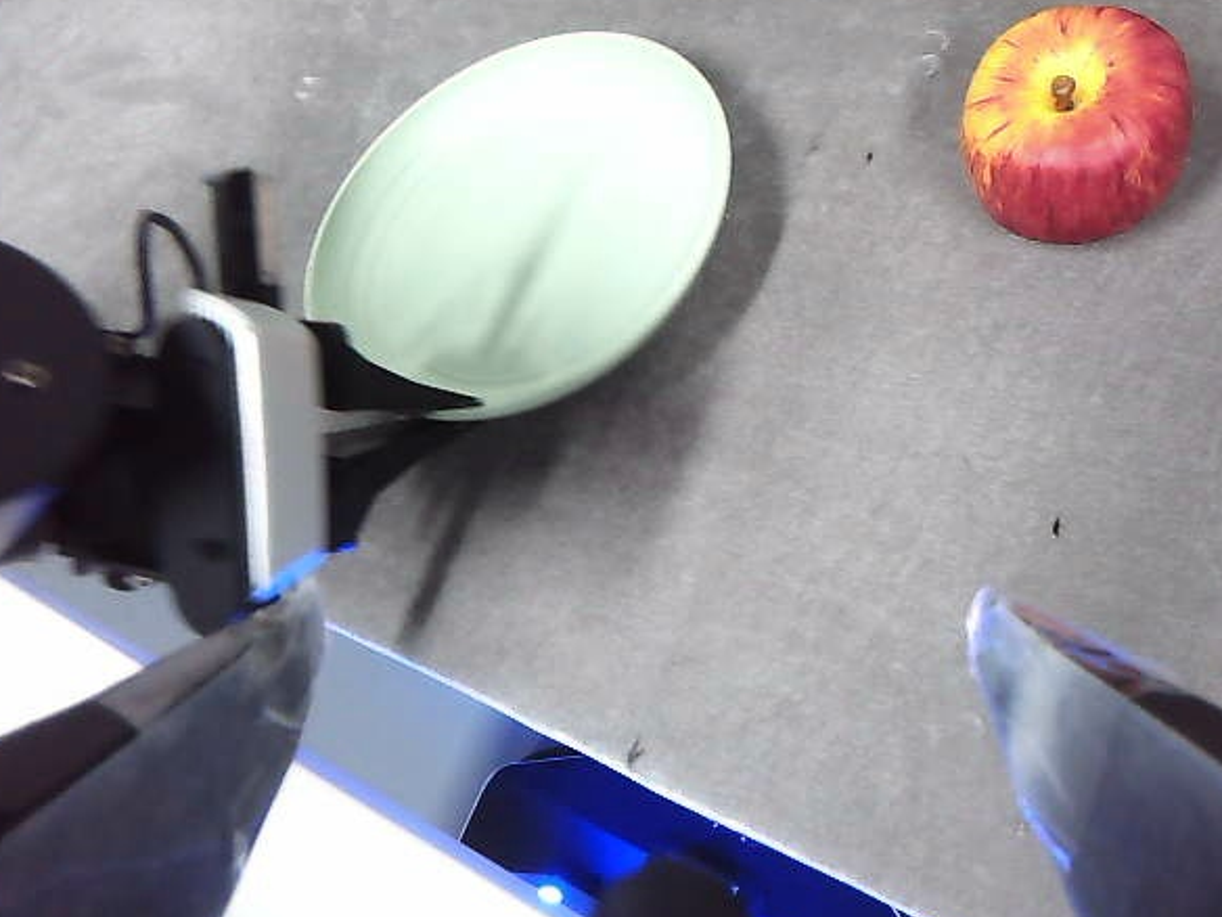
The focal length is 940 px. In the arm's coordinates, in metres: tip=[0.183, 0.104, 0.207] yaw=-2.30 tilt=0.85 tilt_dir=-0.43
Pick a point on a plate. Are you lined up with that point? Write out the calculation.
Plate: at (536, 210)
Going straight down, the gripper lands at: (844, 758)
Gap right in the image ≈ -0.120 m
Gap up in the image ≈ 0.240 m
Image right, in the arm's axes = (cos(yaw), sin(yaw)) = (cos(-2.30), sin(-2.30)) = (-0.666, -0.746)
Image up, in the arm's axes = (-sin(yaw), cos(yaw)) = (0.746, -0.666)
Move = gap right × image right + gap up × image up = -0.120 × (-0.666, -0.746) + 0.240 × (0.746, -0.666) = (0.259, -0.070) m
New position = tip + move = (0.183, 0.104) + (0.259, -0.070) = (0.442, 0.034) m
Length of the move = √(0.259² + (-0.070)²) = 0.268 m
Lined up (within 0.02 m)? 0.268 ≥ 0.02, so no
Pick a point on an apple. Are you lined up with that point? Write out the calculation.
Apple: at (1076, 122)
Going straight down, the gripper lands at: (844, 758)
Gap right in the image ≈ 0.093 m
Gap up in the image ≈ 0.175 m
Image right, in the arm's axes = (cos(yaw), sin(yaw)) = (cos(-2.30), sin(-2.30)) = (-0.666, -0.746)
Image up, in the arm's axes = (-sin(yaw), cos(yaw)) = (0.746, -0.666)
Move = gap right × image right + gap up × image up = 0.093 × (-0.666, -0.746) + 0.175 × (0.746, -0.666) = (0.069, -0.186) m
New position = tip + move = (0.183, 0.104) + (0.069, -0.186) = (0.252, -0.082) m
Length of the move = √(0.069² + (-0.186)²) = 0.198 m
Lined up (within 0.02 m)? 0.198 ≥ 0.02, so no
